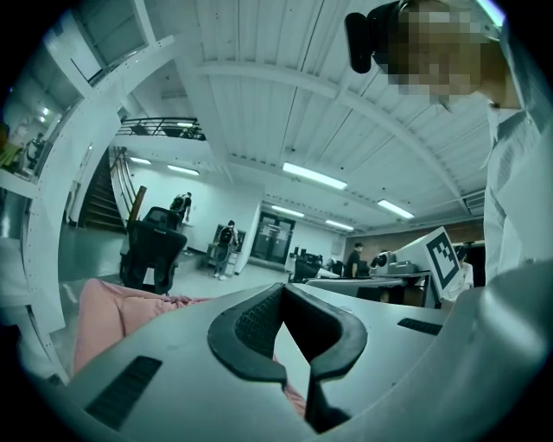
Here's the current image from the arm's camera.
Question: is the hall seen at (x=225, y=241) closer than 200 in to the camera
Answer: yep

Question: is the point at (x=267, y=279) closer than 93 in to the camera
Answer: nope

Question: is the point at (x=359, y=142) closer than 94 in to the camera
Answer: yep

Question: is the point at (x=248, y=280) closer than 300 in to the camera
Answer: yep

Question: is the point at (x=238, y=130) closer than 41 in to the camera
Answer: nope

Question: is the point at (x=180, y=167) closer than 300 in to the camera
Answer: yep

